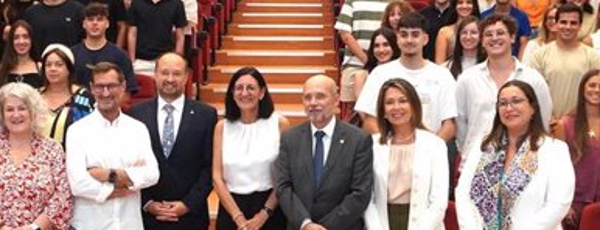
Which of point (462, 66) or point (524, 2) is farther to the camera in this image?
point (524, 2)

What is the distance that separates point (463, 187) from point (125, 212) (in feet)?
4.68

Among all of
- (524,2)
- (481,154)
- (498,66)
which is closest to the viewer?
(481,154)

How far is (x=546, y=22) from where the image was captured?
6.25 m

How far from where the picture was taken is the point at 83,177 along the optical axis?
4.42 meters

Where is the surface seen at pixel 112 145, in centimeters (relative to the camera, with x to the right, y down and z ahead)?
(-80, 13, 451)

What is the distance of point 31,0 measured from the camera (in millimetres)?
7454

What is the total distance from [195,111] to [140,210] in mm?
509

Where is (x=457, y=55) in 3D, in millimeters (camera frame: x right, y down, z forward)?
(852, -324, 5837)

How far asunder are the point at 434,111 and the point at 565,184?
1077mm

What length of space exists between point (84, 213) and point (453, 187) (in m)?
2.03

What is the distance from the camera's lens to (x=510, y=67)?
5.34 meters

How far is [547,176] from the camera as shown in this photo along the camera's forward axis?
428 cm

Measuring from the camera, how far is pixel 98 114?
179 inches

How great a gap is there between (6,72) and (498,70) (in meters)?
2.49

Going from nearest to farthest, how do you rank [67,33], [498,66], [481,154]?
[481,154], [498,66], [67,33]

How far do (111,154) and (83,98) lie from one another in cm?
55

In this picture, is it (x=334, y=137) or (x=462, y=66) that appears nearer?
(x=334, y=137)

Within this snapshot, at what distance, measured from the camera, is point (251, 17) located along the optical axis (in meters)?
11.7

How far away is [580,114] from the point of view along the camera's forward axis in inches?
204

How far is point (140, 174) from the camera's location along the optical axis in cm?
449

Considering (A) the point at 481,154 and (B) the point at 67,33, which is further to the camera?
(B) the point at 67,33

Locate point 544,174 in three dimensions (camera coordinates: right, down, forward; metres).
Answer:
(0.96, 0.24, 4.28)
